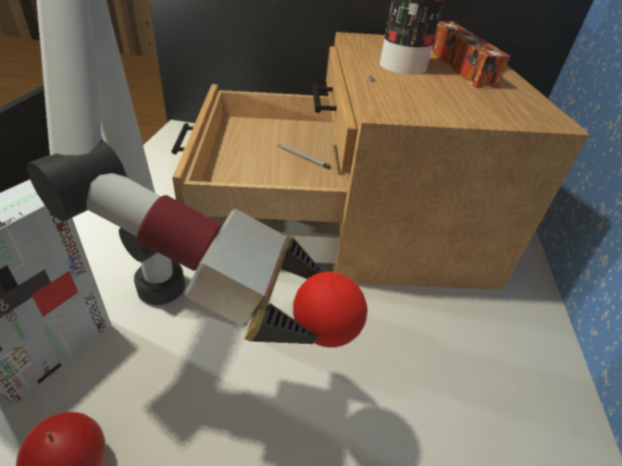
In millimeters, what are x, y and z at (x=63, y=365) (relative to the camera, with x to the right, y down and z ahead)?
(-324, 174, 524)

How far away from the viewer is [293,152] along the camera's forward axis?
77.8 centimetres

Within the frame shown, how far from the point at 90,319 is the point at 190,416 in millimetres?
189

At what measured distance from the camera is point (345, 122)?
556 mm

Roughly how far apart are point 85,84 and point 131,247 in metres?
0.26

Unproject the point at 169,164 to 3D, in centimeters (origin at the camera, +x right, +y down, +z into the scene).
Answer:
(-32.2, -15.7, 92.2)

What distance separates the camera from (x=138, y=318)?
1.942ft

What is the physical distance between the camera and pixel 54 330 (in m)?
0.49

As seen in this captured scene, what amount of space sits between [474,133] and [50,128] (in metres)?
0.46

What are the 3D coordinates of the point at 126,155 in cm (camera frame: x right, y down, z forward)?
(-21.8, -9.1, 47.5)

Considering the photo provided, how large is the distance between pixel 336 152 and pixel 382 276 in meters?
0.27

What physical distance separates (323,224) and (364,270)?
14.1 cm

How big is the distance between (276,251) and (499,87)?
18.40 inches

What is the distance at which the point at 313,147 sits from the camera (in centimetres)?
80.9

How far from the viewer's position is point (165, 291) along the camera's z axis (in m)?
0.60

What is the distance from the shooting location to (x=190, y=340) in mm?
571

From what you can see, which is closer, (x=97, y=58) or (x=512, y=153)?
(x=97, y=58)

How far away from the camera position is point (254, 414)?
500mm

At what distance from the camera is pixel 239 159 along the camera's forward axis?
75.2 cm
